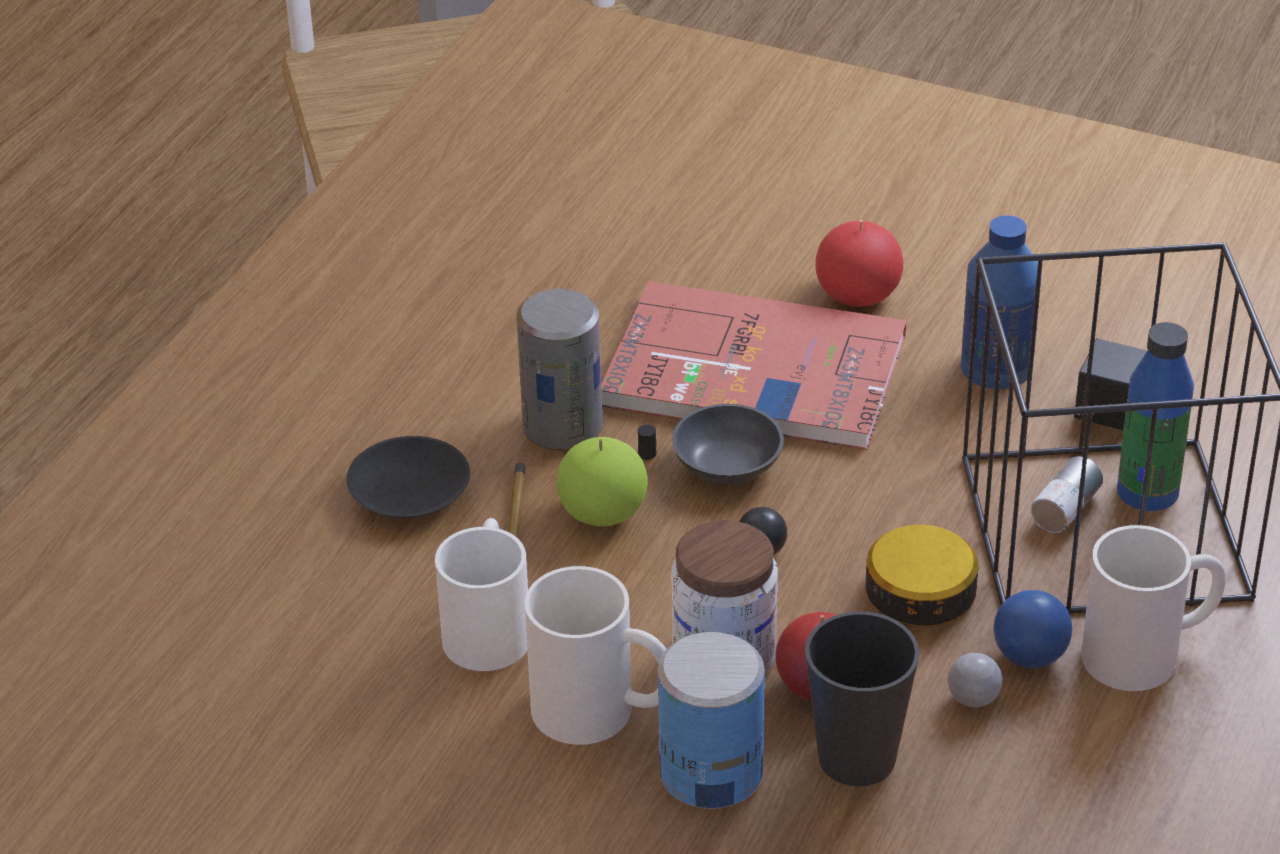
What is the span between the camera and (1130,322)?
7.961ft

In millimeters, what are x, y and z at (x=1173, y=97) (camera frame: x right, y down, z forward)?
(788, -487, 4168)

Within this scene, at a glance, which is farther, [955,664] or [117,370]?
[117,370]

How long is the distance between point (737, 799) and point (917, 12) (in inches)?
100.74

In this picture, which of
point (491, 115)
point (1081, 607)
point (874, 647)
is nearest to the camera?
point (874, 647)

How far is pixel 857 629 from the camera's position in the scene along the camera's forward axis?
78.90 inches

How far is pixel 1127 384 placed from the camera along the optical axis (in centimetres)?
228.4

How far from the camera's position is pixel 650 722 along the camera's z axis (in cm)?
206.9

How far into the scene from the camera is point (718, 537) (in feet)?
6.772

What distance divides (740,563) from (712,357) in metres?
0.365

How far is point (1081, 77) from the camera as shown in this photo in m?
4.214

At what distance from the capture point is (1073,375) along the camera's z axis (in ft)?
7.782

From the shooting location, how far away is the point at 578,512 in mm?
2207

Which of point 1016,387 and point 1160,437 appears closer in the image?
point 1016,387

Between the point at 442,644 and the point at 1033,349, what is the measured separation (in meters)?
0.518

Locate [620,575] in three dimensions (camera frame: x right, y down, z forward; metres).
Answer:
(-0.015, 0.115, 2.191)

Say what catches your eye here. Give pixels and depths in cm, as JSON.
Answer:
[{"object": "cap", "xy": [647, 442], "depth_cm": 228.5}, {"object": "ball", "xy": [974, 680], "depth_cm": 204.9}]

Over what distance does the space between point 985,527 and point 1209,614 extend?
0.197 metres
